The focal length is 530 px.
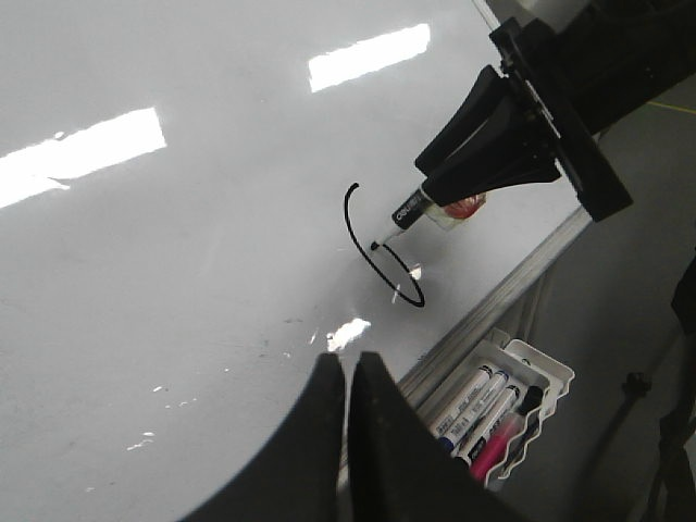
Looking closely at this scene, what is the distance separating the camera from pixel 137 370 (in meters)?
0.25

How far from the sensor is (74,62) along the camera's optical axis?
29.4 centimetres

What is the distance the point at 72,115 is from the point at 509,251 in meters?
0.33

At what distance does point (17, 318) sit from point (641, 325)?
5.341ft

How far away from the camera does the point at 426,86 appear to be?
46.0 centimetres

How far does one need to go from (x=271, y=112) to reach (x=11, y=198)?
161 mm

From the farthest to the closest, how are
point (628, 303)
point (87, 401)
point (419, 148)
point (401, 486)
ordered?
point (628, 303) > point (419, 148) > point (87, 401) > point (401, 486)

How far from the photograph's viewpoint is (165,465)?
0.24 meters

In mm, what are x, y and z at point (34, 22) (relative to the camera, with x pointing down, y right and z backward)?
(-116, -168, -290)

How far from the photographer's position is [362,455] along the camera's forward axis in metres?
0.09

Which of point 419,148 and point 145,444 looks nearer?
point 145,444

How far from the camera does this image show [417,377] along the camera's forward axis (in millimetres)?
337

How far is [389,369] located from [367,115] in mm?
189

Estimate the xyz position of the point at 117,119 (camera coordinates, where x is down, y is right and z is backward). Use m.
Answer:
(-0.065, -0.126, -0.294)

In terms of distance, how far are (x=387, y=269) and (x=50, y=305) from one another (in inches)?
7.81

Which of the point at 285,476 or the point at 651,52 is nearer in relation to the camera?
the point at 285,476

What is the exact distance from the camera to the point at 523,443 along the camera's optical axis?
0.55 m

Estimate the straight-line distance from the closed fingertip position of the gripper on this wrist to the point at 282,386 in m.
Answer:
0.18

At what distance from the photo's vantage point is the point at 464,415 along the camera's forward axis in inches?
20.05

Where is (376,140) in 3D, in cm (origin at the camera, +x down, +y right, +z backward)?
(-7.4, 2.1, -40.1)

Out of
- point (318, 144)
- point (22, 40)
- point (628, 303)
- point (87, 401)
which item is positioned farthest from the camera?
point (628, 303)

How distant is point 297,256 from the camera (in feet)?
1.06

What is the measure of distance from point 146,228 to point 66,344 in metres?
0.07

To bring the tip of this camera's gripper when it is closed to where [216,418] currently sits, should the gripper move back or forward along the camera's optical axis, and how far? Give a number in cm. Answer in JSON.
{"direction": "forward", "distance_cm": 14.8}

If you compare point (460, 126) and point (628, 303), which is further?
point (628, 303)

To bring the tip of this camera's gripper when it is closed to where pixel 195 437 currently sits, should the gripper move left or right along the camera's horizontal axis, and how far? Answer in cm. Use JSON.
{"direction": "left", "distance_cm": 7.2}

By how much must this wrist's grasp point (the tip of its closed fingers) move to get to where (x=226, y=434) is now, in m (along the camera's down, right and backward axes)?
(0.062, -0.059, -0.147)
